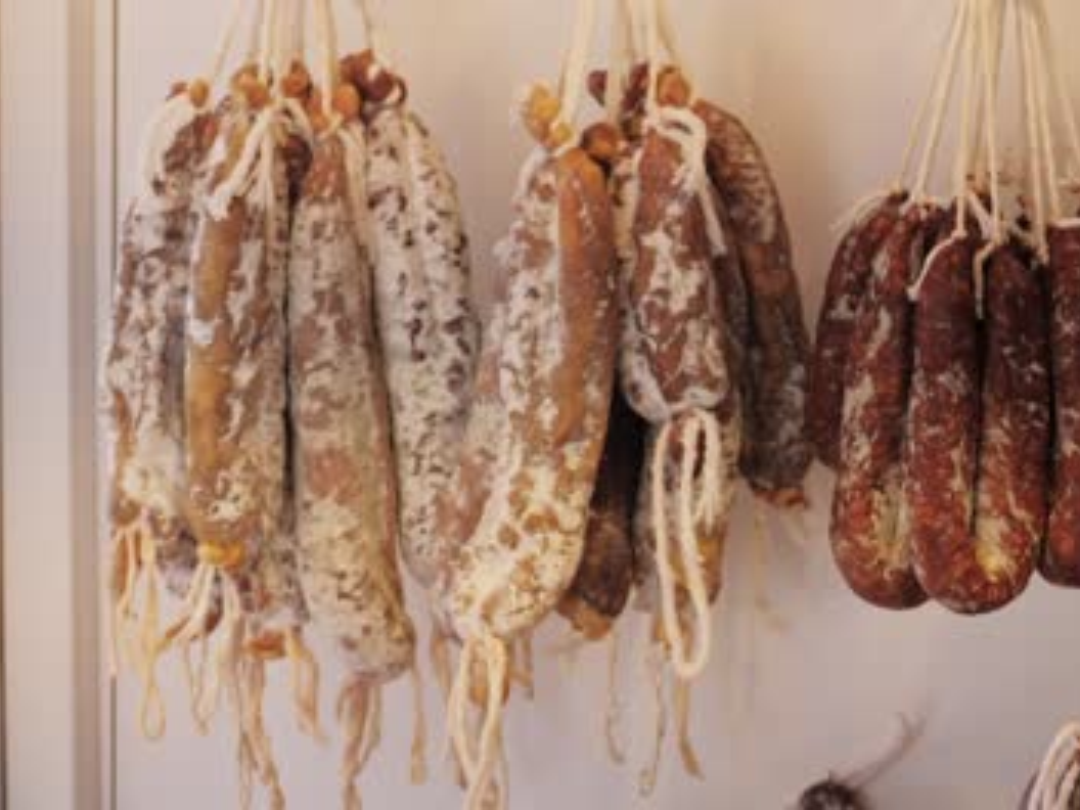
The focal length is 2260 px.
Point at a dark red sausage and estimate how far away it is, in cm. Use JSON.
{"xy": [882, 428], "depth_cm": 101.3}
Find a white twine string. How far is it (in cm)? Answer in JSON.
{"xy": [685, 538], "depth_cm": 100.0}
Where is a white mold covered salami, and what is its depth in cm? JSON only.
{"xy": [345, 431], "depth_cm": 103.3}
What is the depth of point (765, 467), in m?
1.081
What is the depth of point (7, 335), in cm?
123.8
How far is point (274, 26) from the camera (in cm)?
107.0
